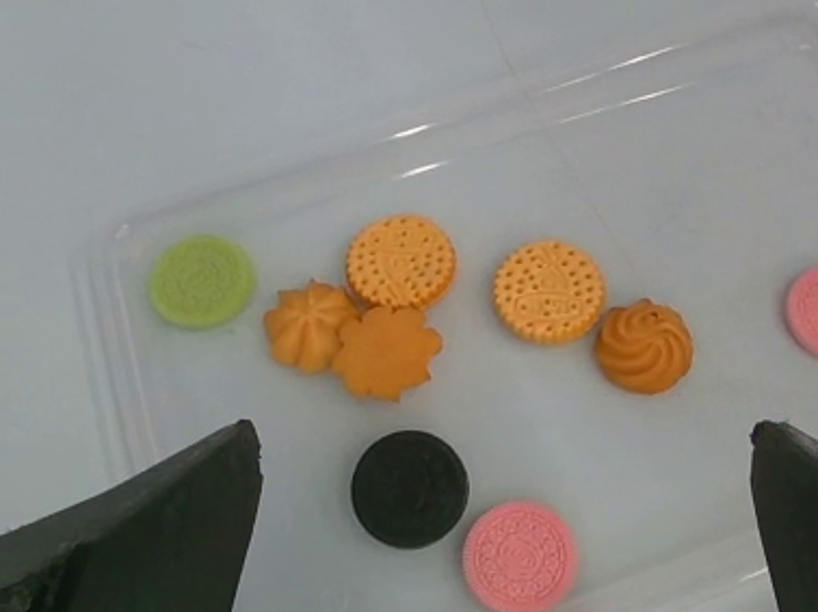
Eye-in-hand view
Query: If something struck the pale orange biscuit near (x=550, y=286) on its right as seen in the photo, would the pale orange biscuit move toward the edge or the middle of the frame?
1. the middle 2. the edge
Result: 1. the middle
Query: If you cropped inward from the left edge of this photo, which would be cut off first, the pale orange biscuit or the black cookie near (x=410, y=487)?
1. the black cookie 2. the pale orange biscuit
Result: 1. the black cookie
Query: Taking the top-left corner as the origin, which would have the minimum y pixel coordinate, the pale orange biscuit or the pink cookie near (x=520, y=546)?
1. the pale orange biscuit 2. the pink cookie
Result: 1. the pale orange biscuit
